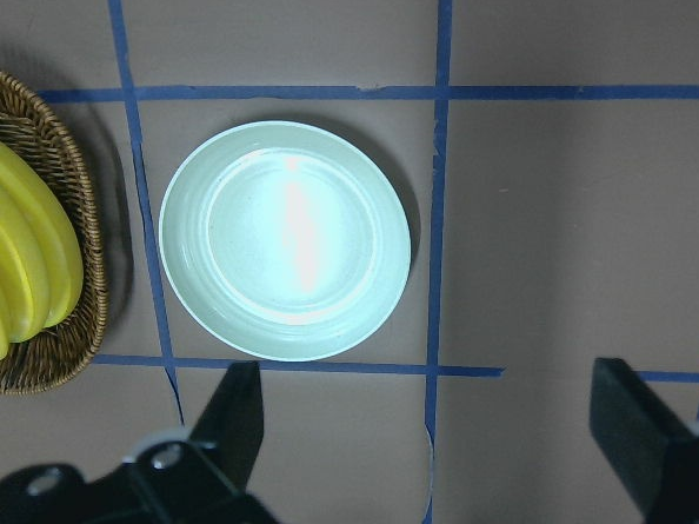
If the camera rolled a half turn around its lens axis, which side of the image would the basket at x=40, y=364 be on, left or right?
Right.
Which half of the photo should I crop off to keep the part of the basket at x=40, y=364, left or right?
Right.
